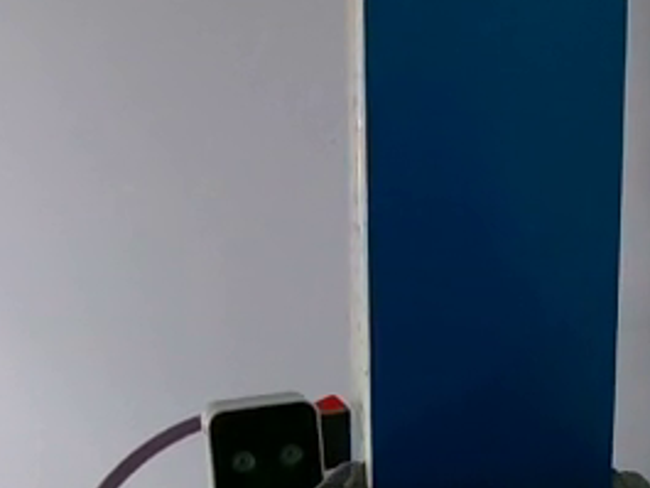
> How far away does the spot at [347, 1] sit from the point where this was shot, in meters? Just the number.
0.626
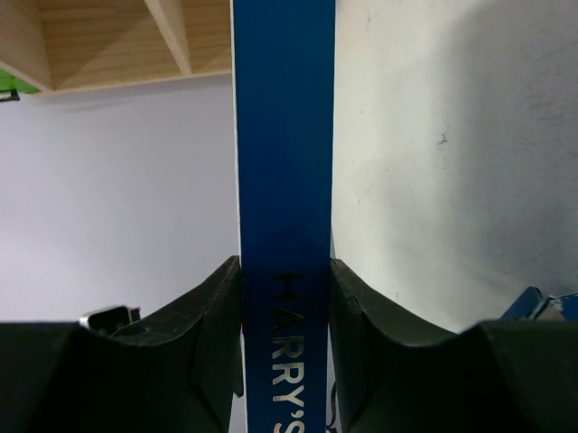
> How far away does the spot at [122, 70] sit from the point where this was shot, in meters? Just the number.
0.549
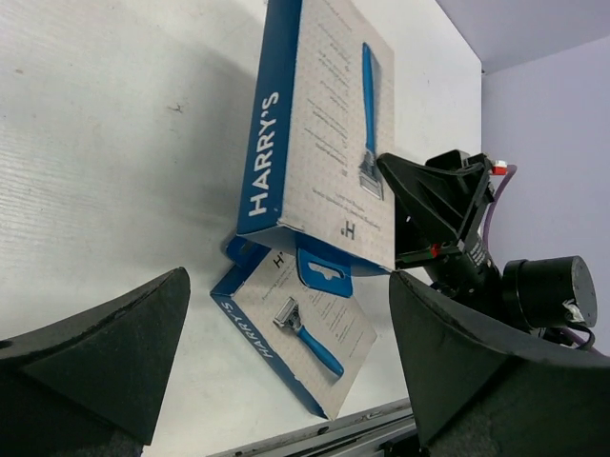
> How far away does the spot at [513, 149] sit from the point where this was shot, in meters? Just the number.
0.841
